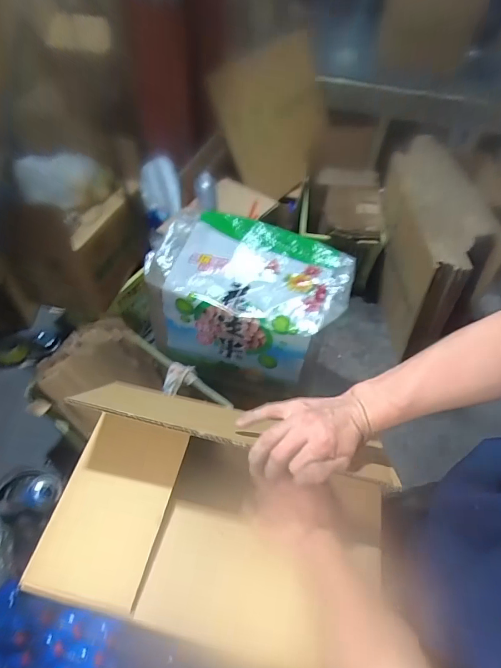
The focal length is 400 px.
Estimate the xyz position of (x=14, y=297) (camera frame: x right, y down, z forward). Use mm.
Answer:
(-851, -131, 1450)

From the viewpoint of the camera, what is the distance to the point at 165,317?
110.2 centimetres

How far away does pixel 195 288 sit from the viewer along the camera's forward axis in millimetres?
1035

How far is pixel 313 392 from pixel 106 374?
0.786 m

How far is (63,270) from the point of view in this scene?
1177 millimetres

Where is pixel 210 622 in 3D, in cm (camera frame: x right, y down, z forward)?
(-4.4, 31.4, 43.7)

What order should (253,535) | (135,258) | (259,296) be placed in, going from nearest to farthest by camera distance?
(253,535), (259,296), (135,258)

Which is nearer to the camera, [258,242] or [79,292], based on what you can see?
[258,242]

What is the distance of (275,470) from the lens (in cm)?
44.6

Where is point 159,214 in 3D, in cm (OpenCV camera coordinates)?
(-32.7, -42.9, 144.6)

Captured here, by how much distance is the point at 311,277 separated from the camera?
1055 mm

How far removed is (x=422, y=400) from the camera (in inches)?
17.37

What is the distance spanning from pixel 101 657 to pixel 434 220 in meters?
1.282

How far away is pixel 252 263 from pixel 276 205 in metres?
0.436

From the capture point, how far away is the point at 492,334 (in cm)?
40.5

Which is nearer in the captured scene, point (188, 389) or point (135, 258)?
point (188, 389)

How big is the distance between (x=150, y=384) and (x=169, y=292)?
1.100 ft

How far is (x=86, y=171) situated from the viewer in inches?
46.73

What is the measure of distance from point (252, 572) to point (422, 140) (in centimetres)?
170.7

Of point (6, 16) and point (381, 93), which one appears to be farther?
point (381, 93)

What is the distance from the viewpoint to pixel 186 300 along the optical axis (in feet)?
3.379

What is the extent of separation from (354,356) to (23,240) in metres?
1.186

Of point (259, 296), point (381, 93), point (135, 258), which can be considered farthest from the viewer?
point (381, 93)
